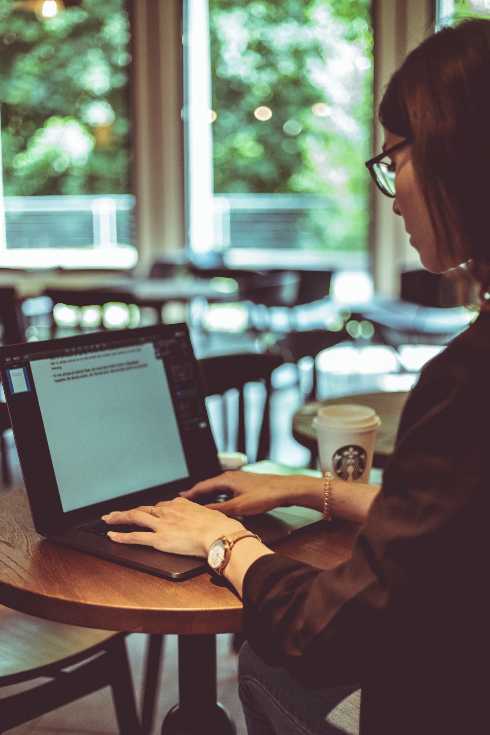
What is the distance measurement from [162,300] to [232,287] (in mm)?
2492

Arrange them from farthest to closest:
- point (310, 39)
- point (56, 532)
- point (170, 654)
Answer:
point (310, 39)
point (170, 654)
point (56, 532)

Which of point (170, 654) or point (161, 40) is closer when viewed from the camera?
point (170, 654)

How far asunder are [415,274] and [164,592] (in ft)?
12.8

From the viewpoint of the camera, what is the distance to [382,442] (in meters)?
1.58

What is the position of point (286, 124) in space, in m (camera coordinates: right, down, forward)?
(0.37, -2.20, 6.70)

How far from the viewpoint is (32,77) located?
7.21m

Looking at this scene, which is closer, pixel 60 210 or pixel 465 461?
pixel 465 461

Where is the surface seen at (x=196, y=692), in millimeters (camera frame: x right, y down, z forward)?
(-74, 498, 1136)

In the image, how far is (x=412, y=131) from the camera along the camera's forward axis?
2.32 ft

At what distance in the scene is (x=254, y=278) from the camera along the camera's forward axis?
5785mm

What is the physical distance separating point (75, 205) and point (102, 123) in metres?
0.84

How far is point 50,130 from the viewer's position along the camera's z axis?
727 cm

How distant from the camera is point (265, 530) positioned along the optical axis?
3.34 ft

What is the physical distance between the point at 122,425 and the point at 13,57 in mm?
7114

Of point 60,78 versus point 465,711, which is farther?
point 60,78

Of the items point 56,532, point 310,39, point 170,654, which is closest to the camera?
point 56,532

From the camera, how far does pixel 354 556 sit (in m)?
0.69

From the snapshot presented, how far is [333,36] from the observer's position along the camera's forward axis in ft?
20.9

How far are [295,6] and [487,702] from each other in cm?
677

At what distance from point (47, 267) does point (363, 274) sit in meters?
2.86

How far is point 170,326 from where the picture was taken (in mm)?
1231

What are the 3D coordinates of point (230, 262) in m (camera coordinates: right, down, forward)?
(-0.14, -1.01, 7.10)
